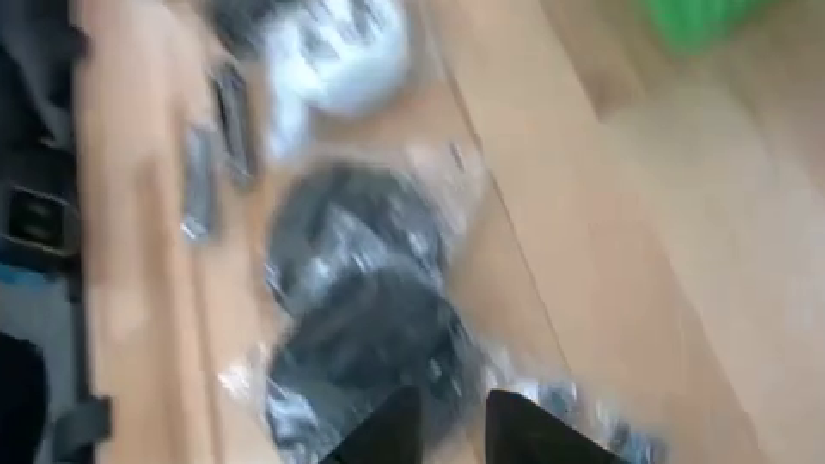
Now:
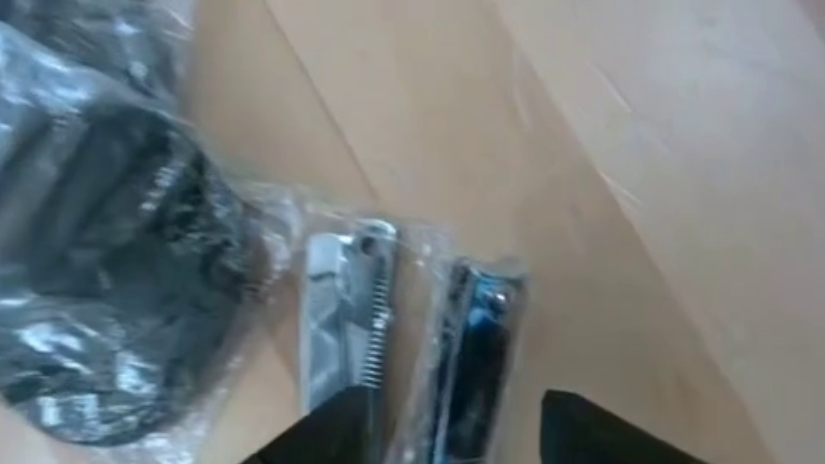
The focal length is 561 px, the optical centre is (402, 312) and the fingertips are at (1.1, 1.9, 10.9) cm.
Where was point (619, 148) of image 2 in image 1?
[748, 372]
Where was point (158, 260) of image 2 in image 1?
[408, 376]
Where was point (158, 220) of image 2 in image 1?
[418, 352]
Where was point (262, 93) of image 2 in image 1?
[502, 286]
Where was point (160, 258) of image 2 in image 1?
[410, 375]
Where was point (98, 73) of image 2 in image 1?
[400, 252]
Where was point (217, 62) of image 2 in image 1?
[475, 260]
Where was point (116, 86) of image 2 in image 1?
[407, 262]
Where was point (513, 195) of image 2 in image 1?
[666, 385]
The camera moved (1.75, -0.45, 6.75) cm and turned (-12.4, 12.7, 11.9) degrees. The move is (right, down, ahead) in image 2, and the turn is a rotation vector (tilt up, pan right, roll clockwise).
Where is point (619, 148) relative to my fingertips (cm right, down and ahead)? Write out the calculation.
Same point in image 1: (748, 372)
Lens distortion: small
Without the rotation = (748, 372) rotated by (12.4, -12.7, -11.9) degrees = (591, 196)
Parallax in y = 196 - 148 = 48 px
Pixels from centre = 196 - 312 = -116 px
Depth = (focal length * move down - pixels from centre * move ahead) / parallax = (561 * (-0.45) - (-116) * 6.75) / 48 = (-252.45 - (-783)) / 48 = 530.55 / 48 = 11.1 cm
Right of the camera = (x - centre x) * depth / focal length = (619 - 402) * 11.1 / 561 = 4.3 cm
Down from the camera = (y - centre y) * depth / focal length = (148 - 312) * 11.1 / 561 = -3.2 cm
From the fingertips = (right, down, depth) - fingertips = (4.3, -3.2, 11.1) - (1.1, 1.9, 10.9) = (3.2, -5.1, 0.2) cm
Between the fingers? no
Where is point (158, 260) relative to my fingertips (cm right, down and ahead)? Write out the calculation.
Same point in image 1: (408, 376)
Lens distortion: small
Without the rotation = (408, 376) rotated by (12.4, -12.7, -11.9) degrees = (283, 265)
Parallax in x = 283 - 158 = 125 px
Pixels from centre = 283 - 402 = -119 px
Depth = (focal length * move right - pixels from centre * move ahead) / parallax = (561 * 1.75 - (-119) * 6.75) / 125 = (981.75 - (-803.25)) / 125 = 1785 / 125 = 14.3 cm
Right of the camera = (x - centre x) * depth / focal length = (158 - 402) * 14.3 / 561 = -6.2 cm
Down from the camera = (y - centre y) * depth / focal length = (260 - 312) * 14.3 / 561 = -1.3 cm
From the fingertips = (right, down, depth) - fingertips = (-6.2, -1.3, 14.3) - (1.1, 1.9, 10.9) = (-7.3, -3.2, 3.4) cm
Between the fingers? no
